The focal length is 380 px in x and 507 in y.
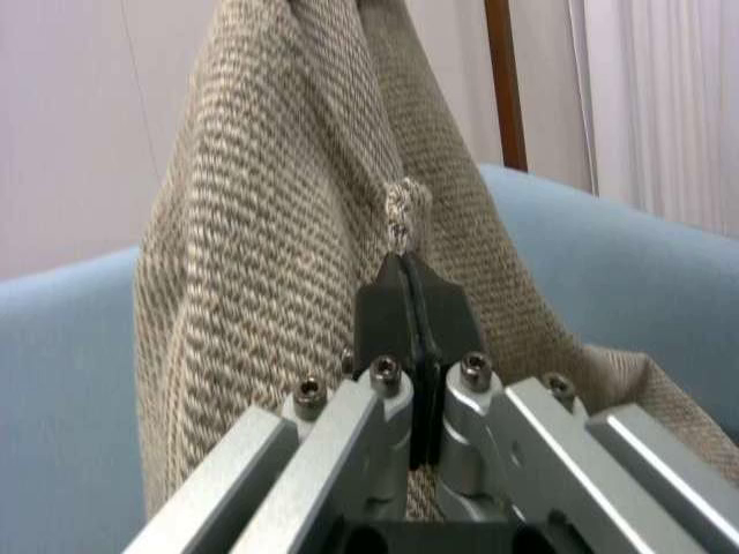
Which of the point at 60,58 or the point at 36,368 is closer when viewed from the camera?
the point at 36,368

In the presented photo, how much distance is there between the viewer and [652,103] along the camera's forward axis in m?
0.910

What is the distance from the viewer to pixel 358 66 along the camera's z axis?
16.2 centimetres

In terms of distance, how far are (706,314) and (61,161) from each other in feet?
3.011

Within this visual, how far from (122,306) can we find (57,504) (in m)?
0.192

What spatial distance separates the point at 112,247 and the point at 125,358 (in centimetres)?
19.4

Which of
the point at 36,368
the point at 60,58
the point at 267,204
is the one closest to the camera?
the point at 267,204

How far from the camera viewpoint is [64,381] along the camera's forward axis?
46.9 cm

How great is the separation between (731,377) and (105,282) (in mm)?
787

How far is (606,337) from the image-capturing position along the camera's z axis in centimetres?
56.2

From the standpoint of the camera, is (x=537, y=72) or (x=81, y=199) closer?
(x=81, y=199)

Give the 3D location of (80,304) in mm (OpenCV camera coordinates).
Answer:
(-372, 23, 485)

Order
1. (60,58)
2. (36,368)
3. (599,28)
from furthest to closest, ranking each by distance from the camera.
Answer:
1. (599,28)
2. (60,58)
3. (36,368)

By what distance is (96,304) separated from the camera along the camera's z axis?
0.491 metres

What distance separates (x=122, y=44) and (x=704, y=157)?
1215mm

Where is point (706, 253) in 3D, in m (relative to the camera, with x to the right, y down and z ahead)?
(0.411, -0.024, 0.445)

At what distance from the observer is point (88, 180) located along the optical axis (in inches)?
23.62

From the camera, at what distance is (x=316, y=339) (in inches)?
4.86

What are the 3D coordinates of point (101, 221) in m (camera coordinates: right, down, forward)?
(-0.432, -0.073, 0.608)

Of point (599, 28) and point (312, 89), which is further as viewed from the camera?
point (599, 28)

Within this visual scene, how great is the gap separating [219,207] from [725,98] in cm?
110.0

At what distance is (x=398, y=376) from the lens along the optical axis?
0.091 meters

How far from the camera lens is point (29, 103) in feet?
1.865
